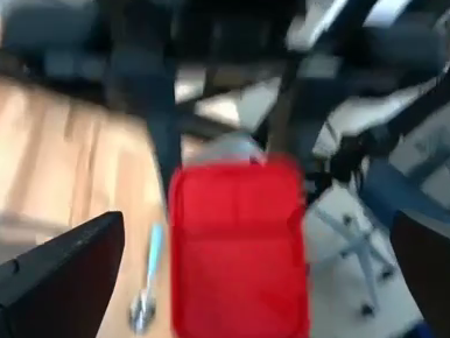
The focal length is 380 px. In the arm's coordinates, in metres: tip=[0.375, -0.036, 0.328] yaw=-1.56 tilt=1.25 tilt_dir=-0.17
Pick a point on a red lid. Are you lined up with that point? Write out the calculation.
Red lid: at (236, 252)
Where the gripper would land if lowered vertically: (214, 273)
Error right in the picture ~ 0.005 m
Error up in the picture ~ 0.006 m
Picture right, in the arm's axes = (cos(yaw), sin(yaw)) = (cos(-1.56), sin(-1.56)) = (0.011, -1.000)
Picture up, in the arm's axes = (-sin(yaw), cos(yaw)) = (1.000, 0.011)
Move = error right * picture right + error up * picture up = 0.005 * (0.011, -1.000) + 0.006 * (1.000, 0.011) = (0.006, -0.005) m
Goal = tip + move = (0.375, -0.036) + (0.006, -0.005) = (0.381, -0.041) m
Distance to move = sqrt(0.006**2 + (-0.005)**2) = 0.008 m
Lined up (within 0.02 m)? 0.008 < 0.02, so yes
